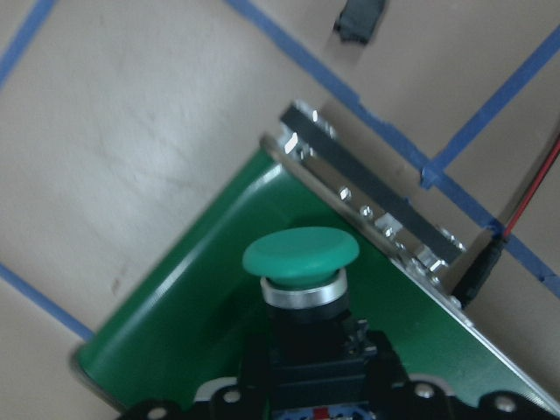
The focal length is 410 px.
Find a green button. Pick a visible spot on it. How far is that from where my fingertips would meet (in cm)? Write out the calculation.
Where the fingertips would meet: pixel (313, 357), depth ~ 16.0 cm
Green button: pixel (300, 257), depth ~ 14.3 cm
Ahead = object depth - fingertip depth = 14.3 - 16.0 = -1.7 cm
Right of the fingertips ~ -0.6 cm
Down from the fingertips ~ -4.1 cm
Straight-line distance = sqrt(ahead**2 + right**2 + down**2) = sqrt((-1.7)**2 + (-0.6)**2 + (-4.1)**2) = 4.5 cm
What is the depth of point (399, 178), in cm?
25.0
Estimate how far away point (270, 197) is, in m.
0.179
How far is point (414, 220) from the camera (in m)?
0.201
